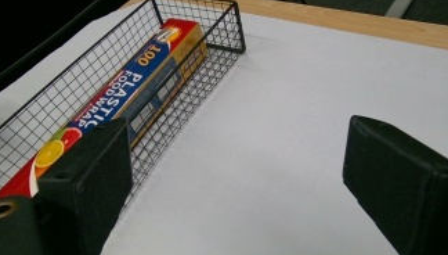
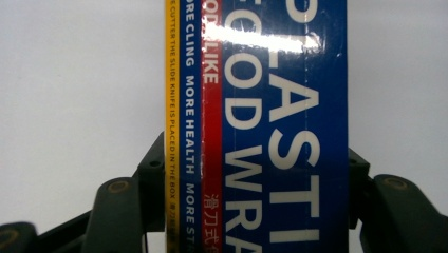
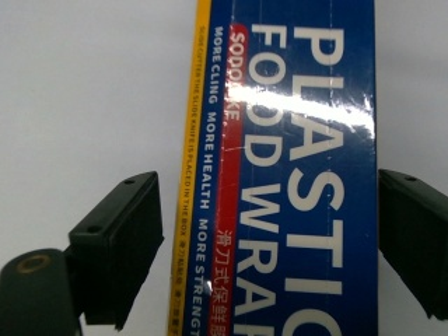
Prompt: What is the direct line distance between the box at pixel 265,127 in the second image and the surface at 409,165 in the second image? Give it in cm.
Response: Best guess: 14.3cm.

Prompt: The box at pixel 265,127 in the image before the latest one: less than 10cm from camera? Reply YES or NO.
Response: YES

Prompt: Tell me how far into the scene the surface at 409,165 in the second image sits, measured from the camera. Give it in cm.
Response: About 14.6cm.

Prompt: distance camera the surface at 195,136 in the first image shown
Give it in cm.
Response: Around 34.7cm.

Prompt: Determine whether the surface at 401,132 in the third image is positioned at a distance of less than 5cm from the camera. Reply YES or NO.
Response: NO

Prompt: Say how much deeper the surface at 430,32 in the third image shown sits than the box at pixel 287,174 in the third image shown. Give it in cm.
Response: It's 6.2cm deeper.

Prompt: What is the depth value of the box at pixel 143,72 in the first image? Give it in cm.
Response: Depth: 34.0cm.

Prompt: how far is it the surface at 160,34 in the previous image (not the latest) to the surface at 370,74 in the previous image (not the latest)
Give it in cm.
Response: ~14.2cm

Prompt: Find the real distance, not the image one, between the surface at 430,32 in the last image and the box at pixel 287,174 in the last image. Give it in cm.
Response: Estimated: 12.4cm.

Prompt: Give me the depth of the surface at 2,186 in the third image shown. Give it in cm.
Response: Around 15.6cm.

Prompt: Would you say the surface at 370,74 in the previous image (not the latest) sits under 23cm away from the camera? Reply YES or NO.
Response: YES

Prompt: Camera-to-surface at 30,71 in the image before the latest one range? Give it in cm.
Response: Its depth is about 15.8cm.

